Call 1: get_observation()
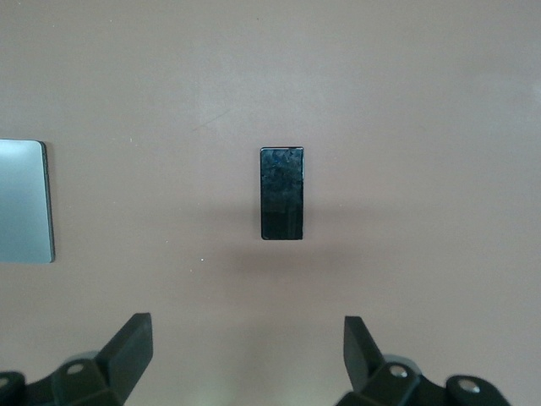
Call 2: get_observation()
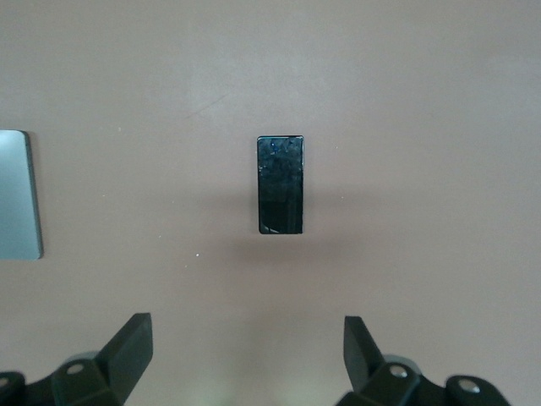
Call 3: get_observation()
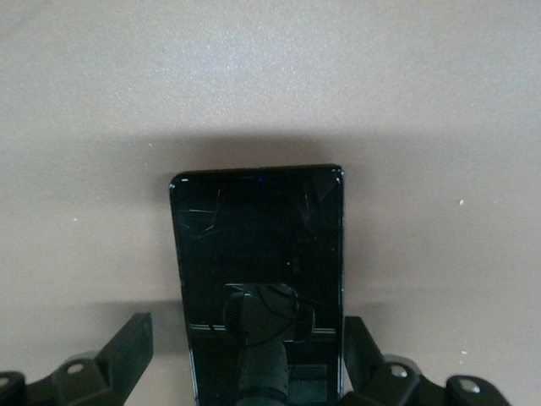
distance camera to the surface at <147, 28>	12 centimetres
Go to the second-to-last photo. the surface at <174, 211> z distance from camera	53 centimetres
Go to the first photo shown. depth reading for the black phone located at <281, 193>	55 centimetres
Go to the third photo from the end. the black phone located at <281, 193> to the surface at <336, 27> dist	28 centimetres
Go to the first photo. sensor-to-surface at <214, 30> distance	51 centimetres
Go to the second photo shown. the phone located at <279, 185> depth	52 centimetres
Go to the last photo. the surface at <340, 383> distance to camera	15 centimetres
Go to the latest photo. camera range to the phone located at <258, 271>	14 centimetres
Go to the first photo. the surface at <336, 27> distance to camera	51 centimetres
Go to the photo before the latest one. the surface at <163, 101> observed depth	50 centimetres
